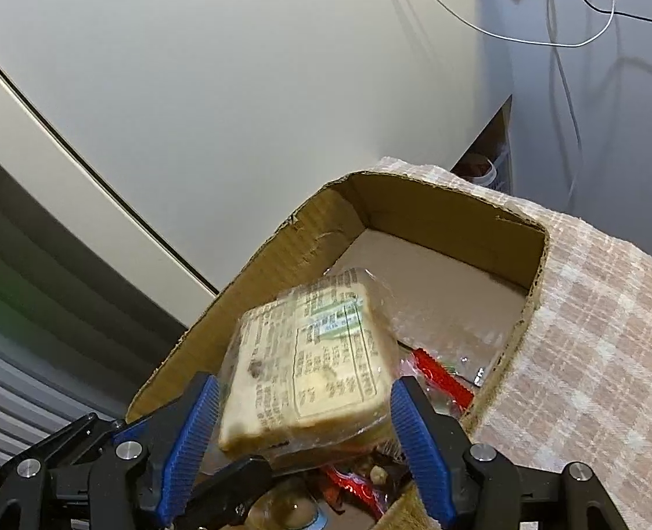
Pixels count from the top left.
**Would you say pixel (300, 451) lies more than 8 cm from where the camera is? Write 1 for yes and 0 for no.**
1

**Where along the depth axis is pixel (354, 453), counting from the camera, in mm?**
Estimated at 138 mm.

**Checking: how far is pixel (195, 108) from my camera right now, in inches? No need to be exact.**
9 in, roughly.

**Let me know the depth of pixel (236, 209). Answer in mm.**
It's roughly 300 mm from the lens.

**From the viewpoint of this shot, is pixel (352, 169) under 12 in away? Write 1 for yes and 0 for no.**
0

